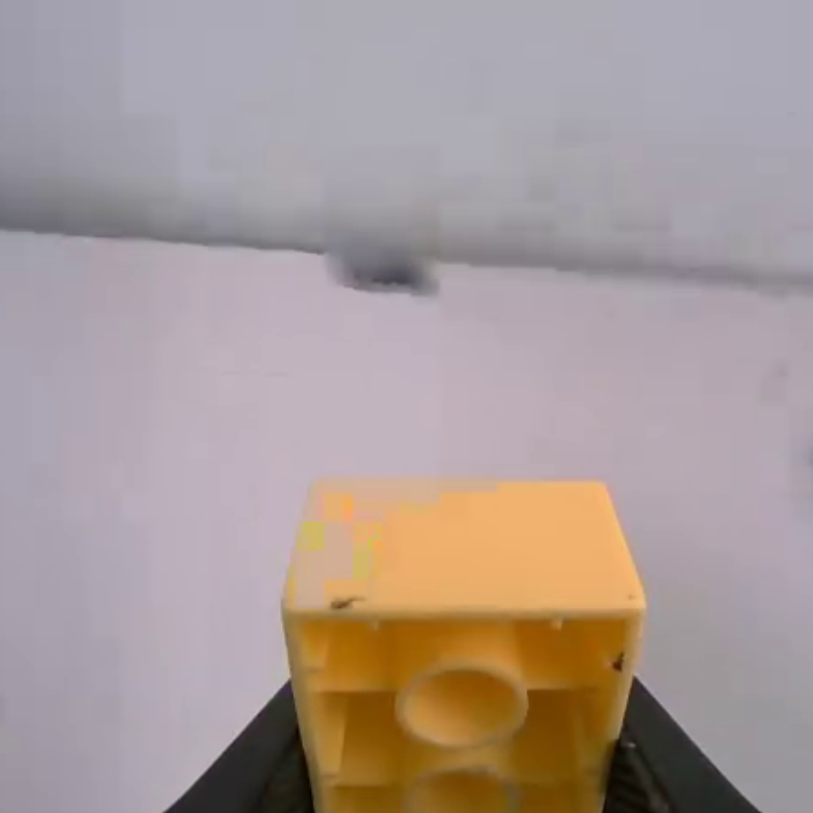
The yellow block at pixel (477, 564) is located 3.4 centimeters from the end effector's fingertips.
